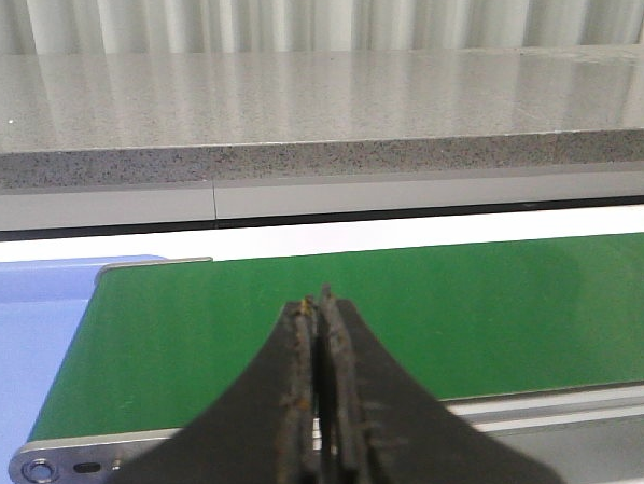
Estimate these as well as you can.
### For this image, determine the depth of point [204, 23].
102.0 cm

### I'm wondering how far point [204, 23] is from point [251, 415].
107.3 cm

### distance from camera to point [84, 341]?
30.3 cm

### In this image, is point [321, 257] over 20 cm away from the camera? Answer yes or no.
yes

